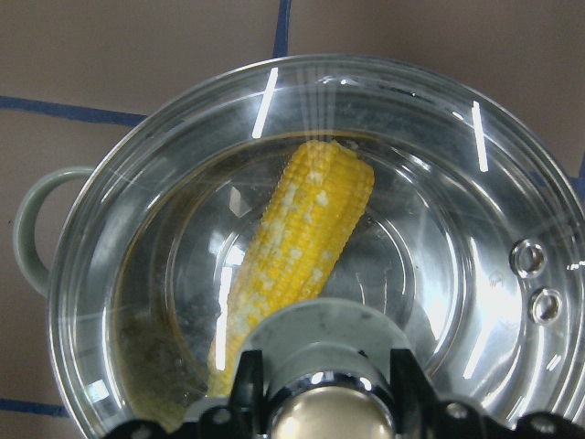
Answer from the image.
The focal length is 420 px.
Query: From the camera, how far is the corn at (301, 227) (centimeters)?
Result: Approx. 22.4 centimeters.
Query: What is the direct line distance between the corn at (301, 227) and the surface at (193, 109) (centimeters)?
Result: Approx. 8.3 centimeters.
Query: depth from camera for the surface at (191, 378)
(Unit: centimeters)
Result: Approx. 22.8 centimeters.
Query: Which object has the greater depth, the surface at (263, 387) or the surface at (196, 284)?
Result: The surface at (196, 284).
